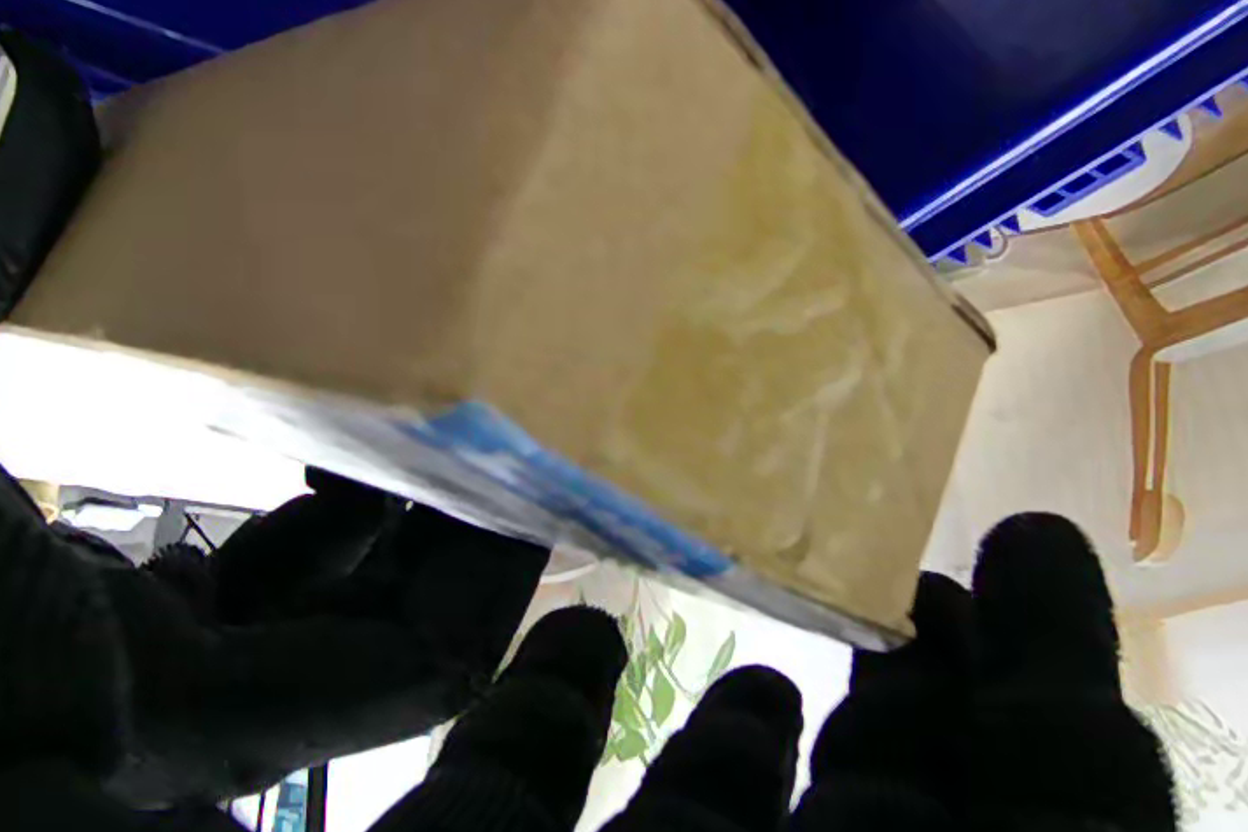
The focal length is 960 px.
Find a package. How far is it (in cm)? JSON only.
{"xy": [483, 249], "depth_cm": 7.8}
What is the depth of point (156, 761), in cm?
14.9
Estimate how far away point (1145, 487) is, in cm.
61.6
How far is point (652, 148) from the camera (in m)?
0.086
